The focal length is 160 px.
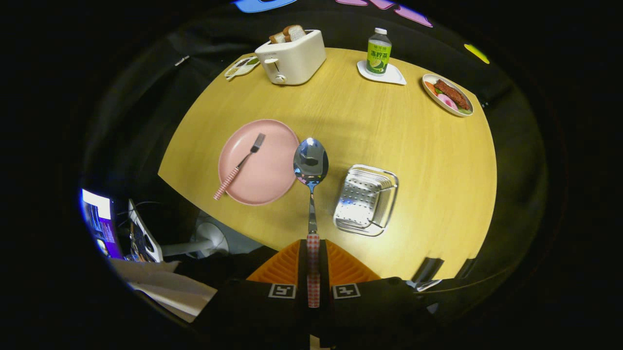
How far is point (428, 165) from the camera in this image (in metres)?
0.286

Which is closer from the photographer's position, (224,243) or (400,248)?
(400,248)

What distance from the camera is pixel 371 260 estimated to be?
0.266 m

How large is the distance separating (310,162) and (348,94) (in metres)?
0.305

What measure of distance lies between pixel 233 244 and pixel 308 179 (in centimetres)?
119.1

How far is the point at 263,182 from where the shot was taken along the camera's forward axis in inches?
12.82

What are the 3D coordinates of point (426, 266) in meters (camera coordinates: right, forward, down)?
(0.238, 0.229, 0.209)

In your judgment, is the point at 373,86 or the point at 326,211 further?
the point at 373,86

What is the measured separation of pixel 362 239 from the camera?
279mm

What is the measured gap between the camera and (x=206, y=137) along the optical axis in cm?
38.4

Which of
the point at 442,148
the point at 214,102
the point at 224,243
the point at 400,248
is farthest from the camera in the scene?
the point at 224,243

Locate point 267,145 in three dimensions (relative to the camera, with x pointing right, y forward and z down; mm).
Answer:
(-108, 341, -93)

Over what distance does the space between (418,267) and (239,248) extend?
1166 millimetres

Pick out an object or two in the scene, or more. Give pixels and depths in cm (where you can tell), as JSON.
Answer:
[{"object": "table", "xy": [389, 136], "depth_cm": 31.2}, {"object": "spoon", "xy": [311, 165], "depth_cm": 17.5}, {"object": "small dish", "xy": [242, 67]}, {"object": "white toaster", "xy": [291, 61]}, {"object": "fork", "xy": [237, 168], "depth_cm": 32.6}, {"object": "pink plate", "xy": [272, 175], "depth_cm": 32.6}]

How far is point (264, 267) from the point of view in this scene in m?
0.092

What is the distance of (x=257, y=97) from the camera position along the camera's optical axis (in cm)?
38.8

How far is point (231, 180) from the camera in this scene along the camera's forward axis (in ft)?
1.063

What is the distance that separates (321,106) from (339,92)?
0.074 meters
